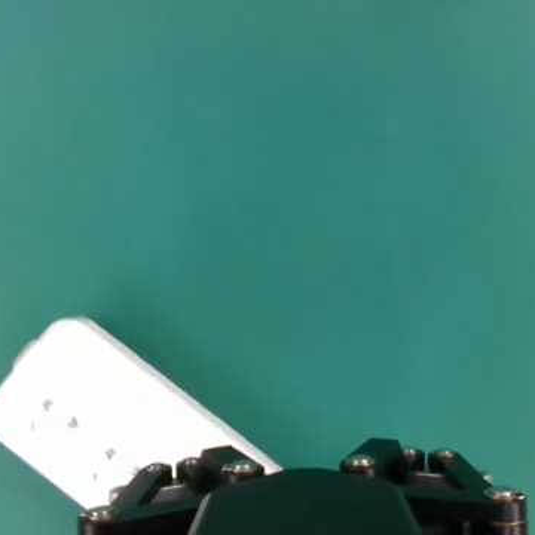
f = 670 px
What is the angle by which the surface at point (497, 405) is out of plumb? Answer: 90°.
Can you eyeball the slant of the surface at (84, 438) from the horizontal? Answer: 1°.
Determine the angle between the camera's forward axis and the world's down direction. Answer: 3°.
